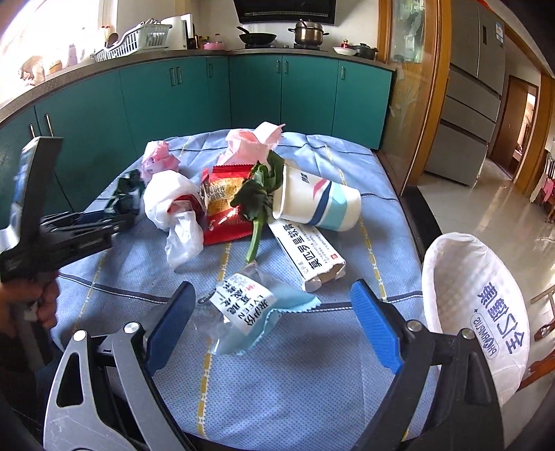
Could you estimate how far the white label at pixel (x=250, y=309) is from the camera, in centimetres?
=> 12.2 centimetres
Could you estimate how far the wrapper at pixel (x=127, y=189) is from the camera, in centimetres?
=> 22.8 centimetres
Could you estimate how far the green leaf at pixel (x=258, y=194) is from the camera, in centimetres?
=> 21.4 centimetres
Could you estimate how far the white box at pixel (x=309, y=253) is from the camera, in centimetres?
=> 18.7 centimetres
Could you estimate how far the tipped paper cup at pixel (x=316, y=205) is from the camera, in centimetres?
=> 19.5 centimetres
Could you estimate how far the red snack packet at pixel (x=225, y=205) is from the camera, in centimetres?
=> 22.8 centimetres
